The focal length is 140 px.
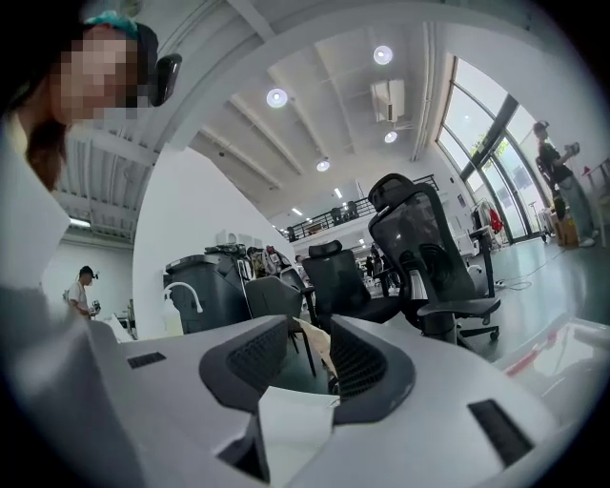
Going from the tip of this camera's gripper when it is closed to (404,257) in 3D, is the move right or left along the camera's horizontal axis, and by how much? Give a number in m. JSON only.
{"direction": "right", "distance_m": 0.564}

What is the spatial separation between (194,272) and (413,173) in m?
6.721

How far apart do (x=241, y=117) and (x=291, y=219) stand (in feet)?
15.012

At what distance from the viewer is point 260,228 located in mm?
3491

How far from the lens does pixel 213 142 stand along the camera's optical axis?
12.453ft

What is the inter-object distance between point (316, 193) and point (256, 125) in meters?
3.461

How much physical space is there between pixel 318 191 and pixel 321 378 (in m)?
6.095

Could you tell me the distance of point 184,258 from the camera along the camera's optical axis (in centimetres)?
80.6

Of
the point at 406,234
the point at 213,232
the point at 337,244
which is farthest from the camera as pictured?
the point at 213,232

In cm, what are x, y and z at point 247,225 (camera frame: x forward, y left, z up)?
(302.0, 130.6, 44.4)

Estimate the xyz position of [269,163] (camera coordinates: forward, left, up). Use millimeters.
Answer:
(5389, 1548, 3402)

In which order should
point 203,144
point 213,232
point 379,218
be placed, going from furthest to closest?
1. point 203,144
2. point 213,232
3. point 379,218

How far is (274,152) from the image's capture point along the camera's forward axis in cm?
498.6

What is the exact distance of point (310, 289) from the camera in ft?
2.744

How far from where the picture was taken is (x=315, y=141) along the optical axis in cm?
472.6

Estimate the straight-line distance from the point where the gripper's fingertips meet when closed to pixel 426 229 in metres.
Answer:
0.731

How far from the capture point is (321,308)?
1.136 metres

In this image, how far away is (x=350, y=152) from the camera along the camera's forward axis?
5.417 m

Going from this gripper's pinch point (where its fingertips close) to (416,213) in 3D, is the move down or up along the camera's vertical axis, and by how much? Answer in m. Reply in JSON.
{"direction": "up", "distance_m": 0.200}

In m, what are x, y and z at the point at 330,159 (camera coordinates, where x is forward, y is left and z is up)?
(5.682, -1.026, 3.744)

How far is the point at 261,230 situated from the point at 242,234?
83.1cm

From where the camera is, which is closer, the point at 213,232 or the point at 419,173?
the point at 213,232

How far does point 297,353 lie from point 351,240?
4846 mm

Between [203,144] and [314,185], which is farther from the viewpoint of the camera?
[314,185]

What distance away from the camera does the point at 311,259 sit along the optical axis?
4.556ft

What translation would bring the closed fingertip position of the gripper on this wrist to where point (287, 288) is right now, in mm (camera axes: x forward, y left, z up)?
(798, 118, -224)

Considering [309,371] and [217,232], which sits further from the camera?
[217,232]
